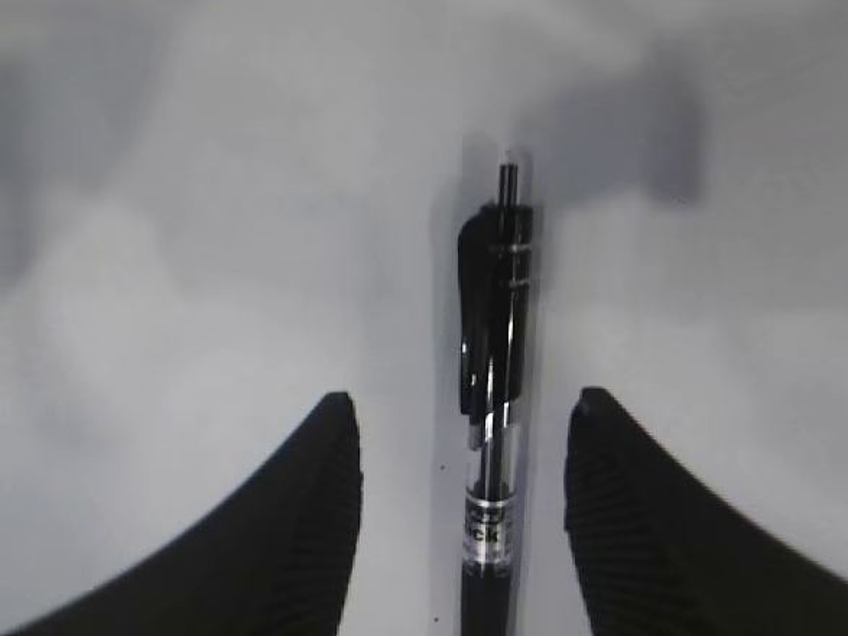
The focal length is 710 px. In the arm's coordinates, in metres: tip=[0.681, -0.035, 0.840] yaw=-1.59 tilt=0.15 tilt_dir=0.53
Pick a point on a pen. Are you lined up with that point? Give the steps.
Pen: pixel (496, 237)
Spot straight below the gripper: (467, 331)
Error right in the image ≈ 0.007 m
Error up in the image ≈ 0.021 m
Image right, in the arm's axes = (cos(yaw), sin(yaw)) = (cos(-1.59), sin(-1.59)) = (-0.019, -1.000)
Image up, in the arm's axes = (-sin(yaw), cos(yaw)) = (1.000, -0.019)
Move = error right · image right + error up · image up = 0.007 · (-0.019, -1.000) + 0.021 · (1.000, -0.019) = (0.021, -0.007) m
New position = tip + move = (0.681, -0.035) + (0.021, -0.007) = (0.702, -0.042) m
Length of the move = √(0.021² + (-0.007)²) = 0.022 m
Lined up (within 0.02 m)? 0.022 ≥ 0.02, so no
